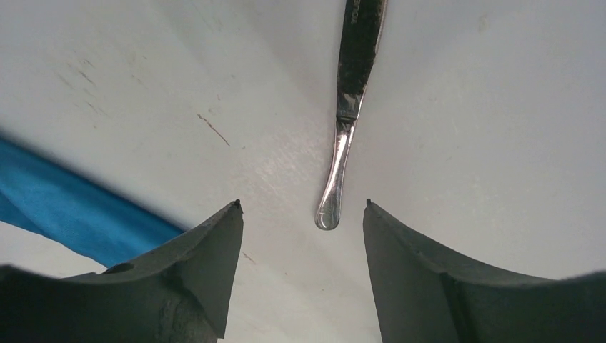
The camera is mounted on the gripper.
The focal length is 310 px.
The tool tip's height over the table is 43 mm.
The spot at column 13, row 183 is 22 mm above the table.
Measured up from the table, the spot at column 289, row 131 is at 0 mm.
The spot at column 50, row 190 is 18 mm above the table.
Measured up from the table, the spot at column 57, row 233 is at 28 mm.
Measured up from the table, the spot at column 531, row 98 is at 0 mm.
